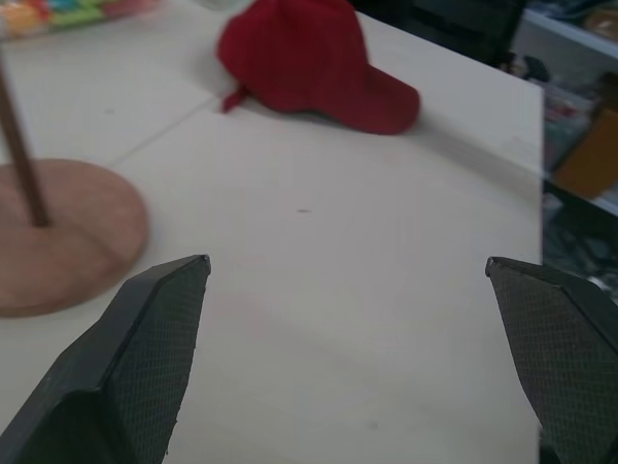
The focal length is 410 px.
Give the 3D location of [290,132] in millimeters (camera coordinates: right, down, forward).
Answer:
(-19, -107, 443)

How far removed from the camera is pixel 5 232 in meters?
0.271

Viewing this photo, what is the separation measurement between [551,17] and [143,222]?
125.8 cm

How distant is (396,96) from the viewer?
49.9cm

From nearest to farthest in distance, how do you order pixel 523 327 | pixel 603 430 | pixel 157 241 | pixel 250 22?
pixel 603 430 < pixel 523 327 < pixel 157 241 < pixel 250 22

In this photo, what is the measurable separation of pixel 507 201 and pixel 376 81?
20.4cm

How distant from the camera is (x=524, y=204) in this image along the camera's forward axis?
45.0 cm

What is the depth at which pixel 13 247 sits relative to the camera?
0.867 ft

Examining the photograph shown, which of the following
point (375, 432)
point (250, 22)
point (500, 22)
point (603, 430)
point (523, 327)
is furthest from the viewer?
point (500, 22)

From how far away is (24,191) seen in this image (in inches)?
10.17

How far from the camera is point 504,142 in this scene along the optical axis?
0.541m

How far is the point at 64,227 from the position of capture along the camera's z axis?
28.4 centimetres

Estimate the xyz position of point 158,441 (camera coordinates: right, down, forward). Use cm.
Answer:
(-2.6, 3.6, 6.9)

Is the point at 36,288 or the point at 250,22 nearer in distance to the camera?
the point at 36,288

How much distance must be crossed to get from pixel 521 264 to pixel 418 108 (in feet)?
1.519

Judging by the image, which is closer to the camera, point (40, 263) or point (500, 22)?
point (40, 263)

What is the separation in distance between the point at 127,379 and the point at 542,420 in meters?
0.075

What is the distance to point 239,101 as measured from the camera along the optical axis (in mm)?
459

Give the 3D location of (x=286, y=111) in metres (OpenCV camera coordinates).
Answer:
(-0.025, -0.136, 0.465)

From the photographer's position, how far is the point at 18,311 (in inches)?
9.49

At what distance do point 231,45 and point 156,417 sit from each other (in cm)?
45.2

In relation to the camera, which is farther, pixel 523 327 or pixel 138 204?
pixel 138 204

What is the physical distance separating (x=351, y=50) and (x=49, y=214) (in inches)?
13.44
